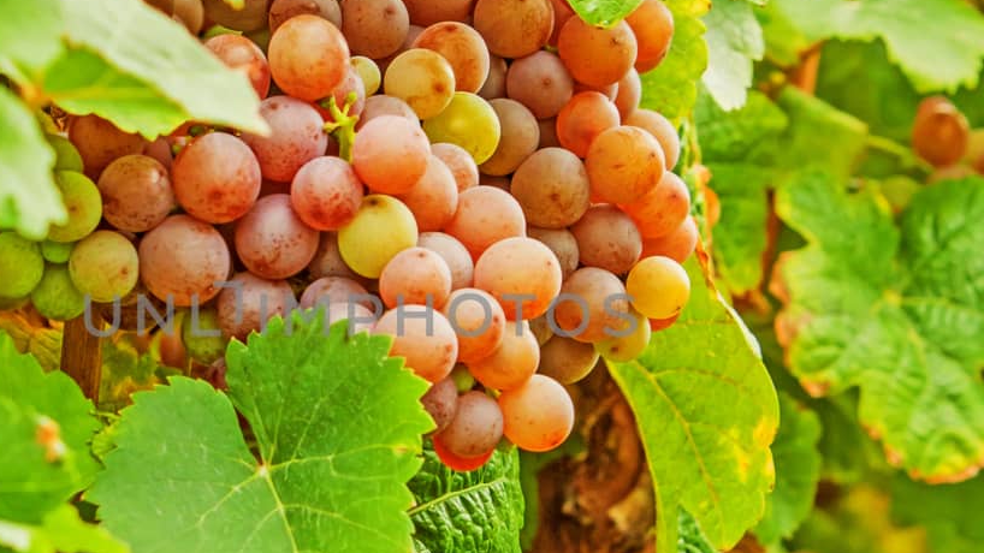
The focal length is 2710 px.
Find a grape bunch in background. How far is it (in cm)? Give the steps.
Position in the image: (396, 177)
Edge pixels: (60, 171), (685, 189)
Apparent size = √((685 - 60)² + (189 - 171)²) = 625 px
Actual size ≈ 12.0 cm
Distance = focal length × actual size / apparent size = 2710 × 12.0 / 625 = 52.0 cm
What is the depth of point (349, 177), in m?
0.503
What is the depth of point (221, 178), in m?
0.497
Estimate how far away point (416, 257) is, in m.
0.501
